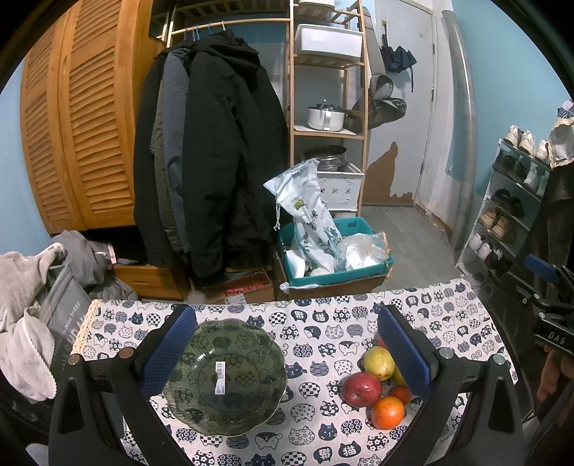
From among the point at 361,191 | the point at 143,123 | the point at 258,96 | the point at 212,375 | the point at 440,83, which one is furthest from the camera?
the point at 440,83

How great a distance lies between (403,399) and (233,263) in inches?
33.53

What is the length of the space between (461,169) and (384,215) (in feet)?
2.63

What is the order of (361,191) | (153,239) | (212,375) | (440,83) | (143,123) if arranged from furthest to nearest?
(440,83), (361,191), (153,239), (143,123), (212,375)

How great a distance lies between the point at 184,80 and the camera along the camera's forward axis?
17.49 inches

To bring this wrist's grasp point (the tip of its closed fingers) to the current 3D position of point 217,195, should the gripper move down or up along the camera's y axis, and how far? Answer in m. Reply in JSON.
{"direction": "up", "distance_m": 0.158}

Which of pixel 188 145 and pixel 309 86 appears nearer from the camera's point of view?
pixel 188 145

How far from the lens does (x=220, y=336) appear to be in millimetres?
440

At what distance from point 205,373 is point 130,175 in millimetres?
630

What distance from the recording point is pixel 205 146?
0.50 metres

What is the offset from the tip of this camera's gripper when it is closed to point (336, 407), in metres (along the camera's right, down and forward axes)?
(0.093, 0.266, 0.180)

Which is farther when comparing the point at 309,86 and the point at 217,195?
the point at 309,86

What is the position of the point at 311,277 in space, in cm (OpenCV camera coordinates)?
(7.4, 10.1, 62.0)

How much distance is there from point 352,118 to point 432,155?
3.936ft

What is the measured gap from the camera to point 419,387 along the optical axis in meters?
0.06

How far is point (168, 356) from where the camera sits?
0.08 meters

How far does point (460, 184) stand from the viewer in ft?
4.29

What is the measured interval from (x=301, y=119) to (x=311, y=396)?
3.479 feet

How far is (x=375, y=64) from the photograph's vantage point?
24.66 inches

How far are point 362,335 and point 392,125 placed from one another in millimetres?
1619

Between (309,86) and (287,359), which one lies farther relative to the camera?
(309,86)

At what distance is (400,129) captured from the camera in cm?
142.5

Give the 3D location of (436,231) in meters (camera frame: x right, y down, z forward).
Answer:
(1.252, -0.091, 1.514)

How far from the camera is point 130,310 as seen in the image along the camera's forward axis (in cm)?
45.2

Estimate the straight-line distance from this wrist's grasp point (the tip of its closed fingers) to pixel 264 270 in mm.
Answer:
783

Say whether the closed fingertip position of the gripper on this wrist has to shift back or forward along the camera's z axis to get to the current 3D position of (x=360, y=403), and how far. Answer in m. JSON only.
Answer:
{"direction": "forward", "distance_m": 0.158}

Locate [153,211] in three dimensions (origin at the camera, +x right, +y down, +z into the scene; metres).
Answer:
(-0.400, -0.093, 0.579)
